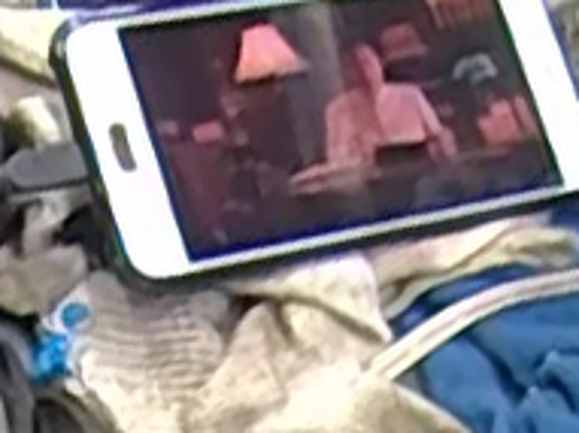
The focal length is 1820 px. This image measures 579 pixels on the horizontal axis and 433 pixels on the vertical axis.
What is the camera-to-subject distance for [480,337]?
1.651 feet

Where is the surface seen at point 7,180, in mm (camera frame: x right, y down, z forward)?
(-74, -10, 474)

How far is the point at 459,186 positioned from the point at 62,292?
0.117 m

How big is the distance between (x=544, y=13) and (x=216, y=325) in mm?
145

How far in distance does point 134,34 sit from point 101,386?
9.8 cm

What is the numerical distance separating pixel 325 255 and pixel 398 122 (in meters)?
0.046

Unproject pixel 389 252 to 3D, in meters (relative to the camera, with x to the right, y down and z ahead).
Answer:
(0.028, 0.010, 0.506)

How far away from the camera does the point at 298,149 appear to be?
1.646ft

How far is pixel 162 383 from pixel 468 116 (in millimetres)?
122

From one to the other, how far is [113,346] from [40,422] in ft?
0.097

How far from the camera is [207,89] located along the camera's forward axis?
19.51 inches

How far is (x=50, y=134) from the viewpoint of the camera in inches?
19.15

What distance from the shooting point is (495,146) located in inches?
20.77

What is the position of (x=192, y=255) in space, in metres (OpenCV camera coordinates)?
(-0.026, 0.010, 0.482)

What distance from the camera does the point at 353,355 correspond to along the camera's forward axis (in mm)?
485

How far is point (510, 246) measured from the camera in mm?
513

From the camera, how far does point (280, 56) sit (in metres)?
0.508

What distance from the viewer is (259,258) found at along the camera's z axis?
49.1cm
